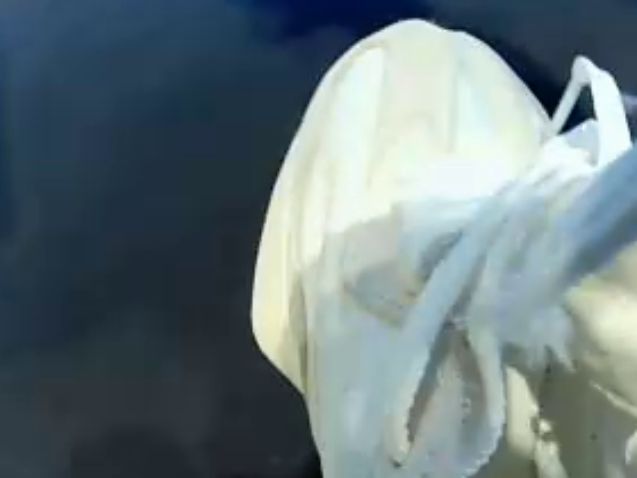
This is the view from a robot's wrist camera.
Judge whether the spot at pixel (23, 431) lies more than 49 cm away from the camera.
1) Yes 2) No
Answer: 2
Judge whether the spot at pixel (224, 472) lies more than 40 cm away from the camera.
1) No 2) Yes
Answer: 1
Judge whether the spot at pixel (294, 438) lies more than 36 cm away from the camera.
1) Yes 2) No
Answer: 2
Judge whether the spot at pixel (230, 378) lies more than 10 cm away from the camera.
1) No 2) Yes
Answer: 2
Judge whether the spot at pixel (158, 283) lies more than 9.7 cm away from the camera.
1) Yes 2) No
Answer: 1
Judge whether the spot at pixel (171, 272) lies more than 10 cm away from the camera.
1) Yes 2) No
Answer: 1
